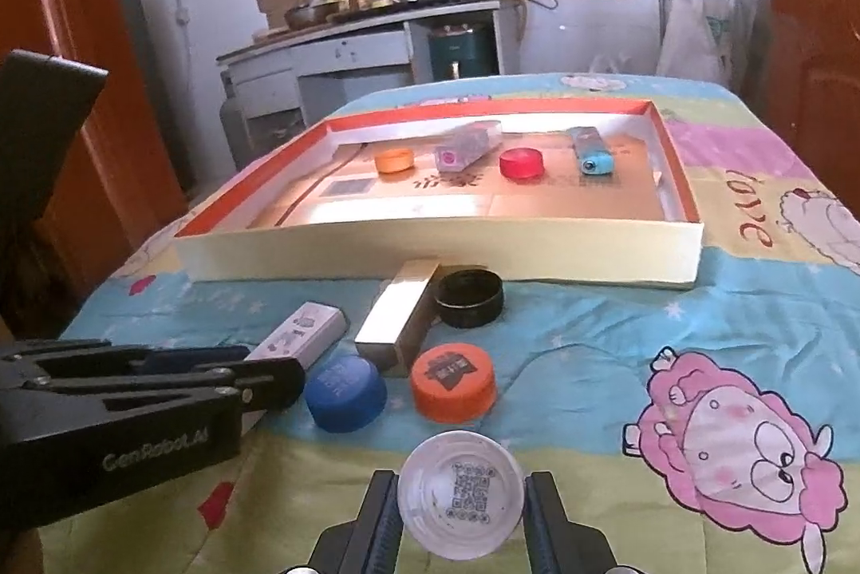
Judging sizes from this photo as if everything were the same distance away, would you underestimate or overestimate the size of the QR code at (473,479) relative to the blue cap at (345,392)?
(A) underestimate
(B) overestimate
B
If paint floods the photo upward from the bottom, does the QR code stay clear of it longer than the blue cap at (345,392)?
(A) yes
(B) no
B
